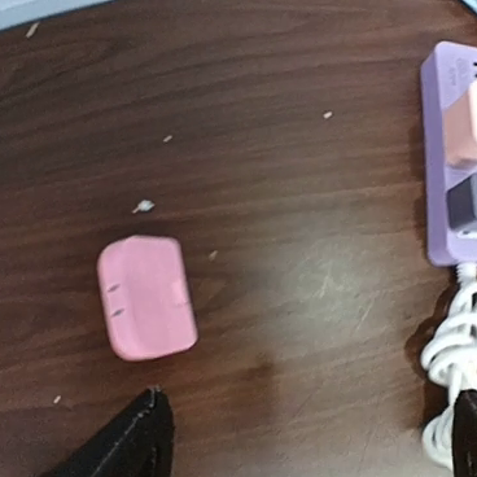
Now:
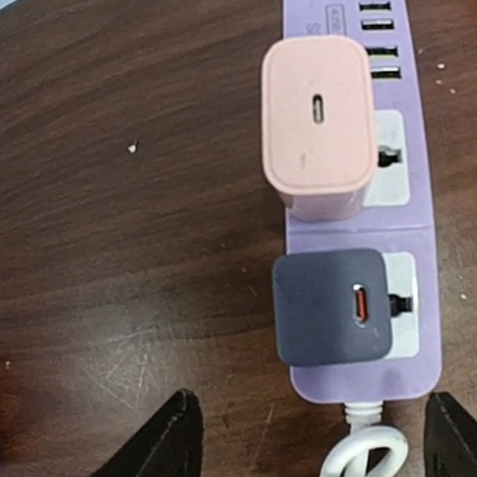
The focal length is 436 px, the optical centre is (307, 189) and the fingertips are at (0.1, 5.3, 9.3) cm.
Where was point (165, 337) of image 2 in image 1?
[351, 232]
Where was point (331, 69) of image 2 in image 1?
out of view
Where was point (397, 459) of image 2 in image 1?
out of view
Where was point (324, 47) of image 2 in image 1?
out of view
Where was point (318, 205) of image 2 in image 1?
out of view
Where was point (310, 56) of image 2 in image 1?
out of view
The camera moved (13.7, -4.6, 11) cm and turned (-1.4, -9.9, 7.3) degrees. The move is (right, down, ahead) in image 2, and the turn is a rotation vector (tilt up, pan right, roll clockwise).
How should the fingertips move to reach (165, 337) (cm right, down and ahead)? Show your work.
In image 1: (351, 232)
Lens distortion: large, but it mostly cancels out here
Corrected for the turn = (351, 232) rotated by (1.4, 9.9, -7.3) degrees = (434, 212)
Disparity in x = 434 − 165 = 269 px
Pixels from centre = 434 − 307 = 127 px
Depth = (focal length × move right − pixels from centre × move ahead) / disparity = (436 × 13.7 − 127 × 11) / 269 = (5973.2 − 1397) / 269 = 4576.2 / 269 = 17.0 cm
Right of the camera ≈ -6.0 cm
Down from the camera ≈ 6.2 cm
Offset = (right, down, depth) − fingertips = (-6.0, 6.2, 17.0) − (0.1, 5.3, 9.3) = (-6.1, 0.9, 7.7) cm
Between the fingers? no
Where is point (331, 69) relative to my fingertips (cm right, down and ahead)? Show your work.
In image 1: out of view, so can't triangulate
Depth ≈ 10.7 cm
Right of the camera = (x − centre x) × depth / focal length = (331 − 307) × 10.7 / 436 = 0.6 cm
Down from the camera = (y − centre y) × depth / focal length = (69 − 189) × 10.7 / 436 = -2.9 cm
Offset = (right, down, depth) − fingertips = (0.6, -2.9, 10.7) − (0.1, 5.3, 9.3) = (0.5, -8.2, 1.4) cm
Between the fingers? no
